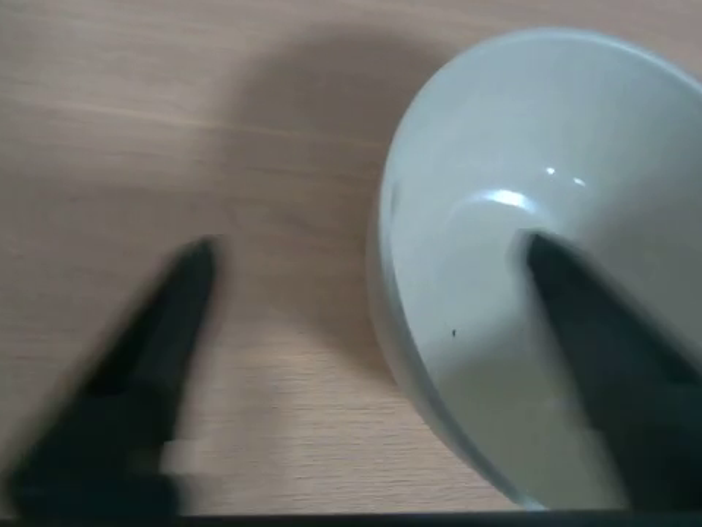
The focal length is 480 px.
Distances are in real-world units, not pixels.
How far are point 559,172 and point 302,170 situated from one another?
0.297 ft

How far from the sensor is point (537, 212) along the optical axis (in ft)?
0.577

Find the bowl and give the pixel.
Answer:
(632, 147)

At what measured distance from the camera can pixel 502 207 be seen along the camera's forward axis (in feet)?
0.569

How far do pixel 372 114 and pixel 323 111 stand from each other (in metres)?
0.018

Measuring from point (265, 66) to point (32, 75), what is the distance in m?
0.073

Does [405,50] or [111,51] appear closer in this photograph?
[111,51]

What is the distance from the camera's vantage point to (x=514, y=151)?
165mm

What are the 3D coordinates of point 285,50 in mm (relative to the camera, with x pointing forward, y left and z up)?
(174, 24, 78)

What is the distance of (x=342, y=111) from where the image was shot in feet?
0.564

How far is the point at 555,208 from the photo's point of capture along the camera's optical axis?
0.175 metres

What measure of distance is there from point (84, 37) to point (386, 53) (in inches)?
4.24

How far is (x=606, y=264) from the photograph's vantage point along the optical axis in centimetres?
17.6

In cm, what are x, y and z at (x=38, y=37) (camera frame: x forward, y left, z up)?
(14.6, 9.9, 7.2)

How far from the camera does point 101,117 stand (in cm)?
14.5

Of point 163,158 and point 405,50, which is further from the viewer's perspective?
point 405,50

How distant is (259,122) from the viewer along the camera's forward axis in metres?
0.161
